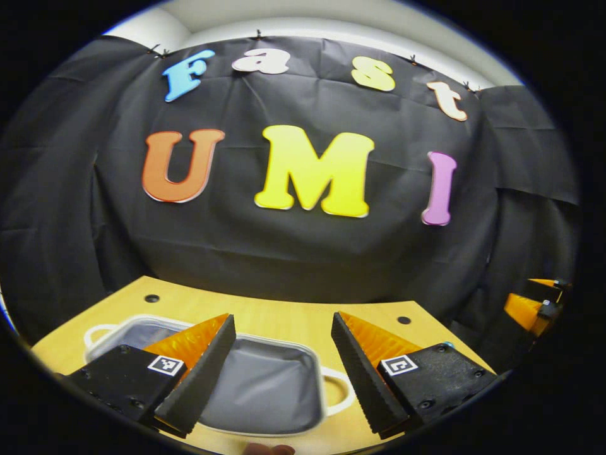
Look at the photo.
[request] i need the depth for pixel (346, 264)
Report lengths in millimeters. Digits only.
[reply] 588
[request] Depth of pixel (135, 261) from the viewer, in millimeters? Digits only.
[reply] 553
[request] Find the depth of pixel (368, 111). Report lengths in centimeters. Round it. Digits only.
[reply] 53
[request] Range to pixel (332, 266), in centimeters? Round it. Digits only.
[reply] 59
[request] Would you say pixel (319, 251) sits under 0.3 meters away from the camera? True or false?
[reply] false
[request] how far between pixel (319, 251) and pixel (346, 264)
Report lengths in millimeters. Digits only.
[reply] 100
